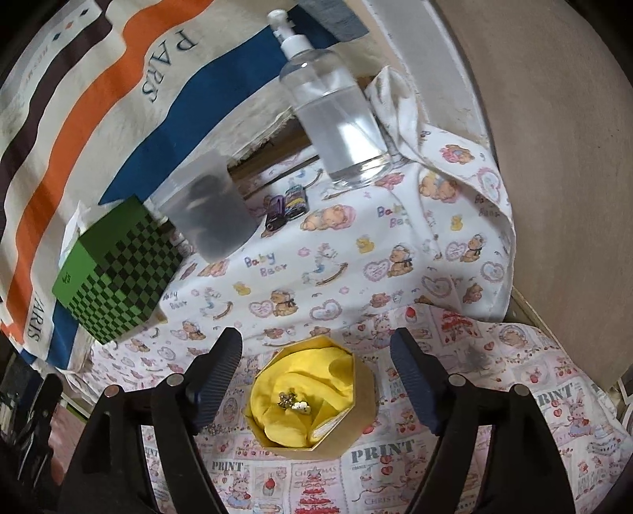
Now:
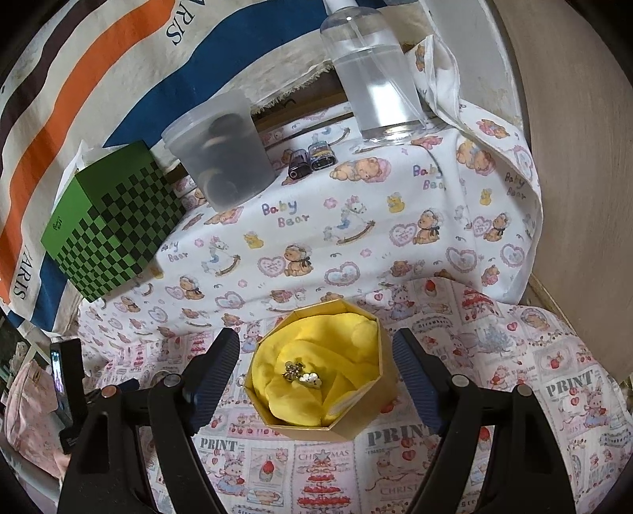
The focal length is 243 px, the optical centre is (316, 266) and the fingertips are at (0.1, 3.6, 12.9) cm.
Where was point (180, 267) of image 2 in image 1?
[181, 313]
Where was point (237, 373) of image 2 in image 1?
[240, 403]
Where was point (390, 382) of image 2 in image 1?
[369, 406]
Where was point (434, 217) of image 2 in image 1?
[405, 250]
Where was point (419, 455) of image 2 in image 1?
[396, 470]
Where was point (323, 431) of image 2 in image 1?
[309, 451]
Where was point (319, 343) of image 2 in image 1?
[307, 374]
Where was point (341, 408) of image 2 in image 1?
[324, 431]
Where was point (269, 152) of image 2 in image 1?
[249, 201]
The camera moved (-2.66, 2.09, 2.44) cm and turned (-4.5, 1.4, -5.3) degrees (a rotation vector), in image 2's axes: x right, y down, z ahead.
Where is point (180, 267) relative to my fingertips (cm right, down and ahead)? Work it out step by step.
Match in image 1: (181, 313)
Lens distortion: too large to triangulate
Depth by eye ≈ 24.0 cm
Right of the camera ≈ -15.2 cm
Down from the camera ≈ 0.1 cm
From the fingertips = (right, down, depth) - fingertips = (-15.2, 0.1, 24.0) - (0.1, 3.6, 12.9) = (-15.3, -3.5, 11.1) cm
If I closed now, would that point be between the fingertips? no
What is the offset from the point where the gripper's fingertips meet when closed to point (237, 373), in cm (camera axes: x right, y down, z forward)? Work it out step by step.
Match in image 1: (240, 403)
Lens distortion: too large to triangulate
Depth by eye ≈ 24.8 cm
Right of the camera ≈ -9.1 cm
Down from the camera ≈ 12.2 cm
From the fingertips = (right, down, depth) - fingertips = (-9.1, 12.2, 24.8) - (0.1, 3.6, 12.9) = (-9.2, 8.6, 11.9) cm
If I closed now, would that point be between the fingertips? no
